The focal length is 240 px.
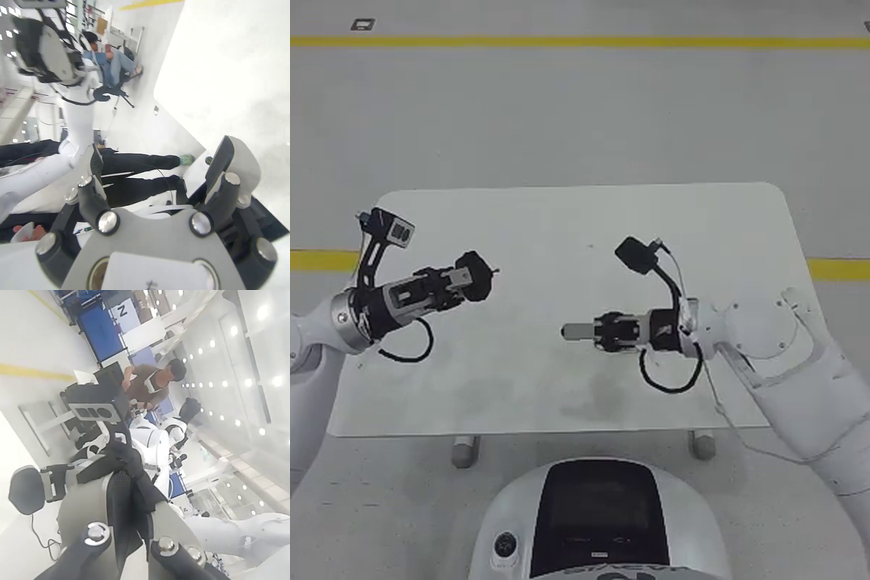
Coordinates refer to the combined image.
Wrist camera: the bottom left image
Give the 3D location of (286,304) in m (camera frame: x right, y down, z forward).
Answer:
(2.674, -2.372, 5.366)

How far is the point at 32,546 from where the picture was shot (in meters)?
1.416

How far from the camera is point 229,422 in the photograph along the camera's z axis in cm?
761.3

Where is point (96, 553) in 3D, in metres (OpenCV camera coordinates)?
(-0.017, 0.043, 0.081)

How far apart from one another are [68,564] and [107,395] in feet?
0.735

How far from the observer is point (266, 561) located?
434 mm

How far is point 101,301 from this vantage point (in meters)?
6.009

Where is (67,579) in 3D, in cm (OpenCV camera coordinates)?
(-2.5, 4.6, 6.9)

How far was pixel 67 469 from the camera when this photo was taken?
306 millimetres

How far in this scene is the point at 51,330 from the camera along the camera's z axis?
13.682ft

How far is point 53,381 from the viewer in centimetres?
316.9

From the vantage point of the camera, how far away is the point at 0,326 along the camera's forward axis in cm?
253.7

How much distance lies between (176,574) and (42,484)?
0.835 ft

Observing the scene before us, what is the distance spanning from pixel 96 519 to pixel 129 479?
34 mm

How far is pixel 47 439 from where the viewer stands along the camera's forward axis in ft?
7.380

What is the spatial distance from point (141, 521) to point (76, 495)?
3.6 cm

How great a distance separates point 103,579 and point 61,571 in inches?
0.69
